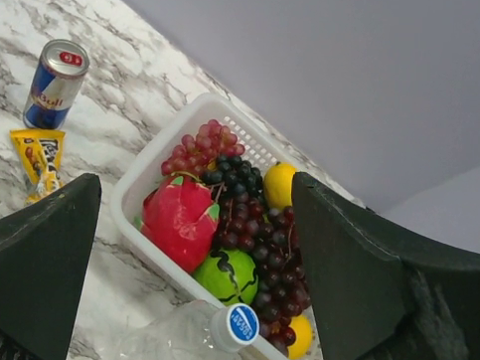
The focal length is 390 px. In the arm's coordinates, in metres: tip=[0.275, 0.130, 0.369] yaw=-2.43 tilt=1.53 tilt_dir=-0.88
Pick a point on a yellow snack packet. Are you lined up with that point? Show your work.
Yellow snack packet: at (39, 147)
Where the gripper would land if lowered vertically: (30, 335)
Error right in the image ≈ -0.046 m (measured in the arm's xy plane; from this camera angle, the point appears right of the landing spot)
Error up in the image ≈ 0.196 m
Image right, in the arm's axes = (cos(yaw), sin(yaw)) = (cos(-2.43), sin(-2.43)) = (-0.757, -0.653)
Image up, in the arm's axes = (-sin(yaw), cos(yaw)) = (0.653, -0.757)
Move = error right * image right + error up * image up = -0.046 * (-0.757, -0.653) + 0.196 * (0.653, -0.757) = (0.163, -0.118) m
Goal = tip + move = (0.275, 0.130) + (0.163, -0.118) = (0.438, 0.012) m
Distance to move = sqrt(0.163^2 + (-0.118)^2) = 0.201 m
Lined up (within 0.02 m)? 0.201 >= 0.02, so no
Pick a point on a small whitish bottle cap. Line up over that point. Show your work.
Small whitish bottle cap: at (233, 322)
Where the gripper would land if lowered vertically: (30, 335)
Error right in the image ≈ 0.111 m
Error up in the image ≈ -0.014 m (measured in the arm's xy plane; from this camera angle, the point appears above the landing spot)
Image right, in the arm's axes = (cos(yaw), sin(yaw)) = (cos(-2.43), sin(-2.43)) = (-0.757, -0.653)
Image up, in the arm's axes = (-sin(yaw), cos(yaw)) = (0.653, -0.757)
Move = error right * image right + error up * image up = 0.111 * (-0.757, -0.653) + (-0.014) * (0.653, -0.757) = (-0.093, -0.062) m
Goal = tip + move = (0.275, 0.130) + (-0.093, -0.062) = (0.182, 0.068) m
Distance to move = sqrt((-0.093)^2 + (-0.062)^2) = 0.112 m
Lined up already (within 0.02 m)? 0.112 >= 0.02, so no
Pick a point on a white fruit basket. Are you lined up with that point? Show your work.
White fruit basket: at (142, 177)
Where the gripper would land if lowered vertically: (30, 335)
Error right in the image ≈ 0.070 m
Error up in the image ≈ 0.159 m
Image right, in the arm's axes = (cos(yaw), sin(yaw)) = (cos(-2.43), sin(-2.43)) = (-0.757, -0.653)
Image up, in the arm's axes = (-sin(yaw), cos(yaw)) = (0.653, -0.757)
Move = error right * image right + error up * image up = 0.070 * (-0.757, -0.653) + 0.159 * (0.653, -0.757) = (0.051, -0.166) m
Goal = tip + move = (0.275, 0.130) + (0.051, -0.166) = (0.326, -0.036) m
Distance to move = sqrt(0.051^2 + (-0.166)^2) = 0.174 m
Lined up (within 0.02 m)? 0.174 >= 0.02, so no
